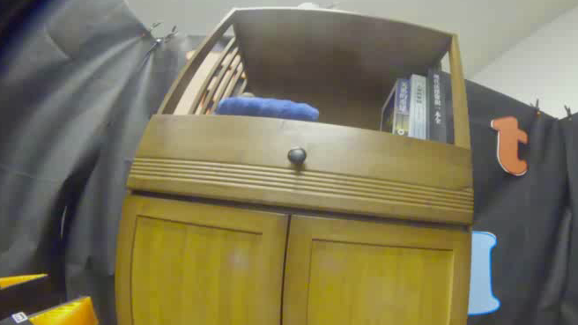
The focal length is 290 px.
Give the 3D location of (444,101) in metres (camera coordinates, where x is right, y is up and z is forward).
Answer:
(0.320, 0.166, 0.536)

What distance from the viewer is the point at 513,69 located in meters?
1.702

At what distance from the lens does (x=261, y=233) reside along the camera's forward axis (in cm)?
35.6

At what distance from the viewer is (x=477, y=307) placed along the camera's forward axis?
1.870 feet

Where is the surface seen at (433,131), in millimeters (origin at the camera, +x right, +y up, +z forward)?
(284, 81, 515)

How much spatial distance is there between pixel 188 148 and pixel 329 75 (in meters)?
0.578

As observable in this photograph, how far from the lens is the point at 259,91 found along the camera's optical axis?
976mm

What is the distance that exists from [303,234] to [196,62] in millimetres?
454

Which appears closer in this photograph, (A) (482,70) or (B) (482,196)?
(B) (482,196)

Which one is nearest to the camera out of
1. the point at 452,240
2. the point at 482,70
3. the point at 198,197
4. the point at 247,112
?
the point at 452,240

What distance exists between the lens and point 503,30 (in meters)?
1.728

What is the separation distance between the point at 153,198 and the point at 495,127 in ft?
3.622

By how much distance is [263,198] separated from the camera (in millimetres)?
369

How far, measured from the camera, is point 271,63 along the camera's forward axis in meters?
0.856

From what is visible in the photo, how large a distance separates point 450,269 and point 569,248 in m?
0.847

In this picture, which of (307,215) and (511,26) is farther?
(511,26)

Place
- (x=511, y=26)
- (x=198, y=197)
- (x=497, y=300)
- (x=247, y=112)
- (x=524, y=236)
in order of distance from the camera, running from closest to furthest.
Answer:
(x=198, y=197) → (x=247, y=112) → (x=497, y=300) → (x=524, y=236) → (x=511, y=26)

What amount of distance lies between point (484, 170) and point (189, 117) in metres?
0.883

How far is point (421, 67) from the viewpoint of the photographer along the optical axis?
699 mm

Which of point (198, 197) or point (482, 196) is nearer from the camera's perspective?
point (198, 197)

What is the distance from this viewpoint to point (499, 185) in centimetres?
75.2

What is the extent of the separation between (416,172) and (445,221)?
0.302 feet

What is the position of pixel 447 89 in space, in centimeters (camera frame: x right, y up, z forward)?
(33.3, 20.5, 54.8)
